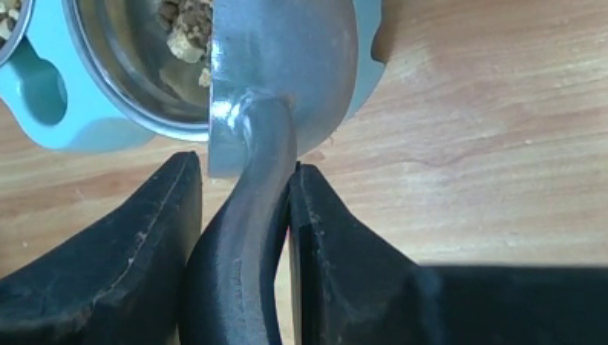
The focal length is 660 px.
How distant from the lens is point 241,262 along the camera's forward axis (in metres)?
0.111

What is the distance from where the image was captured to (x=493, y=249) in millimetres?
289

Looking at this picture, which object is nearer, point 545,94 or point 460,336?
point 460,336

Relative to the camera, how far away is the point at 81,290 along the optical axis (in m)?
0.078

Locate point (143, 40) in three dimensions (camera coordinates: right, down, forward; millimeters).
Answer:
(-77, -63, 305)

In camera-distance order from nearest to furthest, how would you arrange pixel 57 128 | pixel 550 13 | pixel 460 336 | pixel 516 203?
pixel 460 336 → pixel 550 13 → pixel 516 203 → pixel 57 128

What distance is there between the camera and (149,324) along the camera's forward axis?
92 millimetres

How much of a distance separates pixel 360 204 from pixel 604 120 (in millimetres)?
111

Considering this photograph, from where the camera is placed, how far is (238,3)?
155 mm

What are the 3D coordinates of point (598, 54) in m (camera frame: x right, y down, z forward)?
(0.110, -0.044, 0.247)

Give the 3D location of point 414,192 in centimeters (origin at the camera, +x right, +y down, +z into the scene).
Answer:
(4.9, 0.8, 29.9)

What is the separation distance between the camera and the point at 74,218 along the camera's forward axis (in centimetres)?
41.1

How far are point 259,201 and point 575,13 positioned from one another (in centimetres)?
17.7

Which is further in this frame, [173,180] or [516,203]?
[516,203]

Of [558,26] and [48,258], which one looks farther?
[558,26]

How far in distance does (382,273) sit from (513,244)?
0.702 feet

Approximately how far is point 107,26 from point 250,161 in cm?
19.1

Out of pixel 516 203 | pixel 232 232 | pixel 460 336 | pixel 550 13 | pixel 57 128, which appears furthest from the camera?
pixel 57 128

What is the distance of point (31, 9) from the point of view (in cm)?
30.4

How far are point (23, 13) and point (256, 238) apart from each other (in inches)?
9.65

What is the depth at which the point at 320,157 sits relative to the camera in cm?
31.6

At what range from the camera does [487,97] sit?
0.888 feet

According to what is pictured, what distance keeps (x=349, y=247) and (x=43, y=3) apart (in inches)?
10.27
